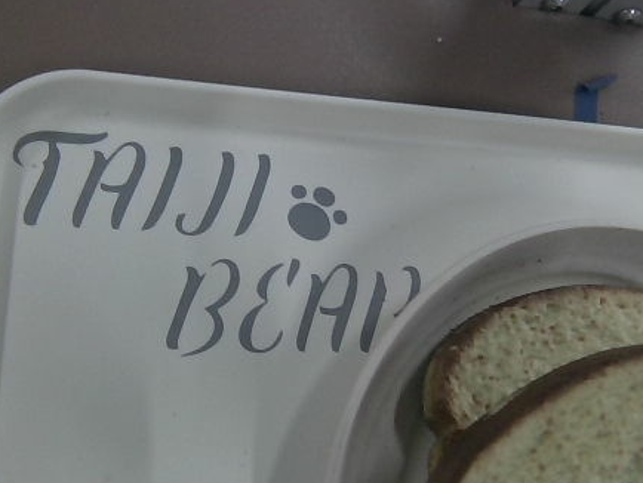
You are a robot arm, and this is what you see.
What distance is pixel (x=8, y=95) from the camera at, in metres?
0.210 m.
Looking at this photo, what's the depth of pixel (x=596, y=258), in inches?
9.6 in.
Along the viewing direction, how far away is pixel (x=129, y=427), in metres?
0.204 m.
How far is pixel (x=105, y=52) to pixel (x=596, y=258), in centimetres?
18.4 cm.
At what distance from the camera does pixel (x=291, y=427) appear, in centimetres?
21.6 cm.
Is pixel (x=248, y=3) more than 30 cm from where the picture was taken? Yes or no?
No.
